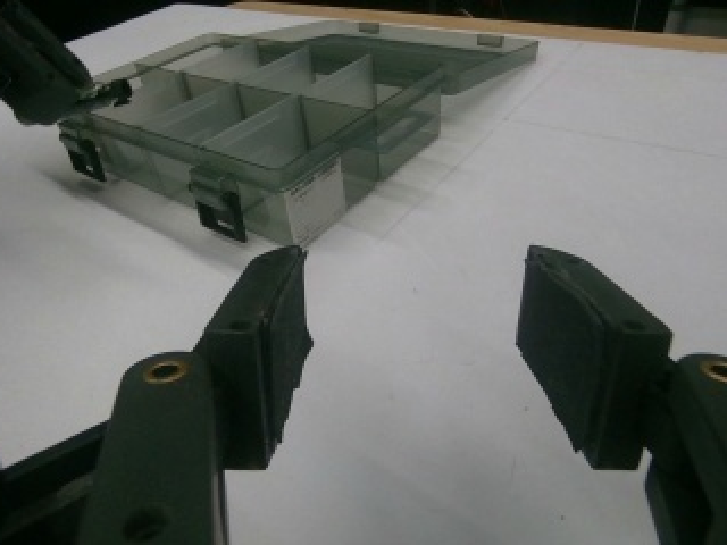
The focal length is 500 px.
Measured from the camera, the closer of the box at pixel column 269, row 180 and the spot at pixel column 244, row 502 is the spot at pixel column 244, row 502.
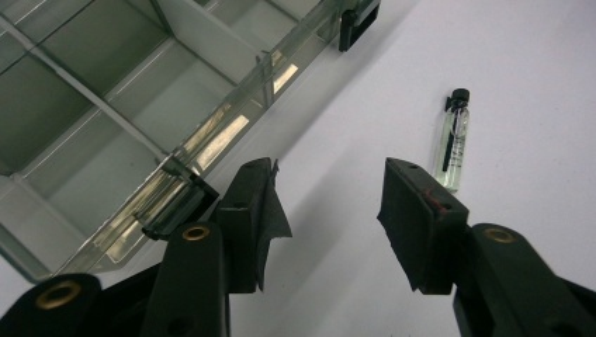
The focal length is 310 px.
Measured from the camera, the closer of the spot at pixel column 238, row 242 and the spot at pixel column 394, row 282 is the spot at pixel column 238, row 242.
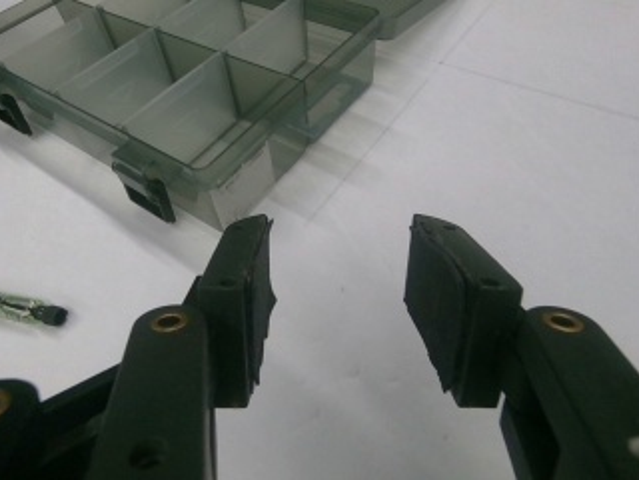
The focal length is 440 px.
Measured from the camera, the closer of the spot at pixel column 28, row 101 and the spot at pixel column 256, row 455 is the spot at pixel column 256, row 455.
